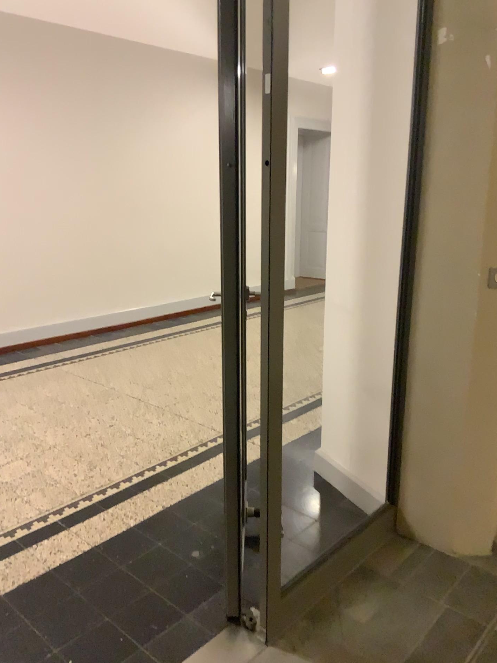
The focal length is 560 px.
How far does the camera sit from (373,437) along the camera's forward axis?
2571mm

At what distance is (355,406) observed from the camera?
2.66 meters

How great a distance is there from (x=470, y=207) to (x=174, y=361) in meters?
3.27

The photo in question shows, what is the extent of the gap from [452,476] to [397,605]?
56 centimetres

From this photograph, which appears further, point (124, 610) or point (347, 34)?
point (347, 34)

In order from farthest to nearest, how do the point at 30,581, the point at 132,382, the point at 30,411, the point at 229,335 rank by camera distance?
the point at 132,382
the point at 30,411
the point at 30,581
the point at 229,335

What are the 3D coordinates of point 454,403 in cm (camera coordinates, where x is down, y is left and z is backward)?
(29, -82, -223)

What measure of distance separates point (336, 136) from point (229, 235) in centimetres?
121

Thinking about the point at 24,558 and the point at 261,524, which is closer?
the point at 261,524

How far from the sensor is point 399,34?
7.05ft

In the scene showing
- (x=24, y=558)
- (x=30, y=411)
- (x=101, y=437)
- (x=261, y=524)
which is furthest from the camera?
(x=30, y=411)

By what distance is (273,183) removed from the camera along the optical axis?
1721mm

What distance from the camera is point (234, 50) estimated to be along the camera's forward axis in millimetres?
1537

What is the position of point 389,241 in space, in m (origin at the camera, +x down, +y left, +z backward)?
(-0.38, -0.59, -2.33)

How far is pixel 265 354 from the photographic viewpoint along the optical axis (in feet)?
5.72

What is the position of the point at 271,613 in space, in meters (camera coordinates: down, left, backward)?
(0.99, -0.08, -1.97)

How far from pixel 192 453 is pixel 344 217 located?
5.20ft

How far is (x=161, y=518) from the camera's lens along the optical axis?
2582 millimetres

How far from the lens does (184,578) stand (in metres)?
2.19

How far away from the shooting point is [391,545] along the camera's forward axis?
2.42 m

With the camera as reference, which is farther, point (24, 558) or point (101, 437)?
point (101, 437)

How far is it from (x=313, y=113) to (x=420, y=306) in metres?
2.11

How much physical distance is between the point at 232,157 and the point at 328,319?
1.28m
